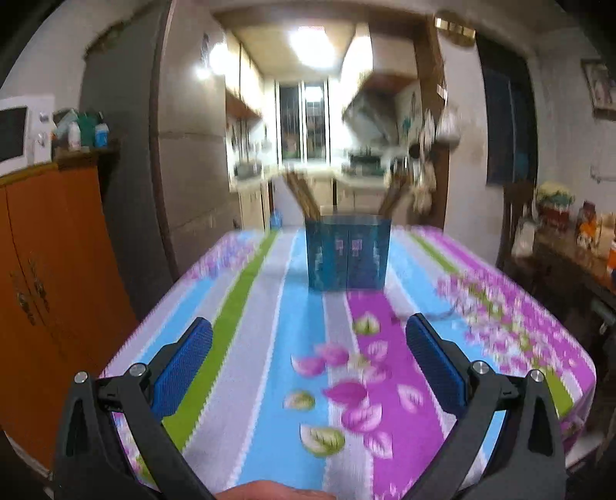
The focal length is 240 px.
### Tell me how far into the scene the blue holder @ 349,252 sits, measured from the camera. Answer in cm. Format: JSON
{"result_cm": 40.7}

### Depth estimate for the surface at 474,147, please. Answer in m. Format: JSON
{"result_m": 1.172}

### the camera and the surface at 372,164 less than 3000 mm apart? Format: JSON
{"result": true}

